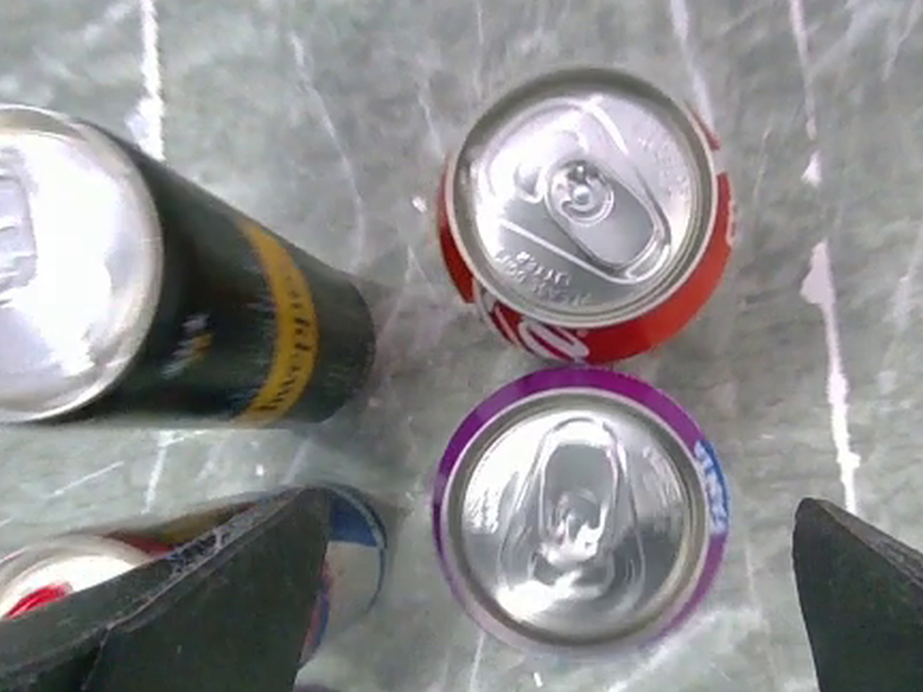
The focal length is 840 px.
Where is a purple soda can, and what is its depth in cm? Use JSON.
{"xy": [580, 502], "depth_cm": 16.7}
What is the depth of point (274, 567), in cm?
12.1
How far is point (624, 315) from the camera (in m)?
0.166
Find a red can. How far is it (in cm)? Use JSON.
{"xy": [584, 214], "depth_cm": 16.6}
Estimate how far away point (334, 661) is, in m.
0.286
